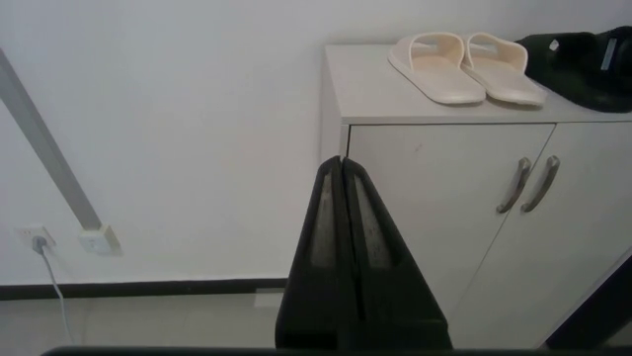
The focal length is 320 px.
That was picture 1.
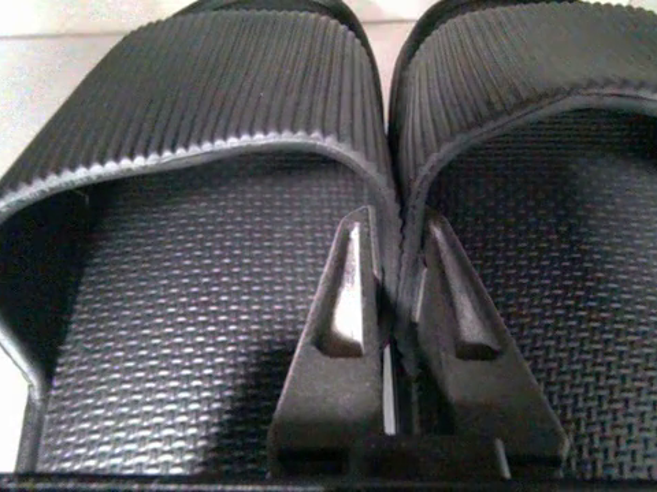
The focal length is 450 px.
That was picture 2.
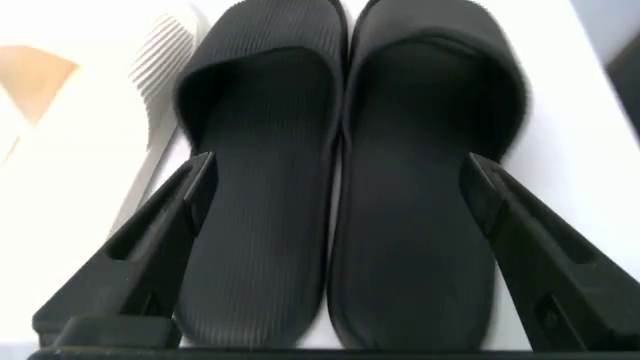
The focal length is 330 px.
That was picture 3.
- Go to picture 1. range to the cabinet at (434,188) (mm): 348
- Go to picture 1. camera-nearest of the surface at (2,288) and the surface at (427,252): surface at (427,252)
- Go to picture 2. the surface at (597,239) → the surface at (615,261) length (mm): 10
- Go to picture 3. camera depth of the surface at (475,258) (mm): 185
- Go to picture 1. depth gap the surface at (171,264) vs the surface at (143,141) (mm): 199
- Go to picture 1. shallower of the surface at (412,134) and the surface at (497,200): surface at (412,134)
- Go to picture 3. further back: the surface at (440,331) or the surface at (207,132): surface at (207,132)
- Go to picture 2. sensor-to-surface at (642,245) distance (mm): 153
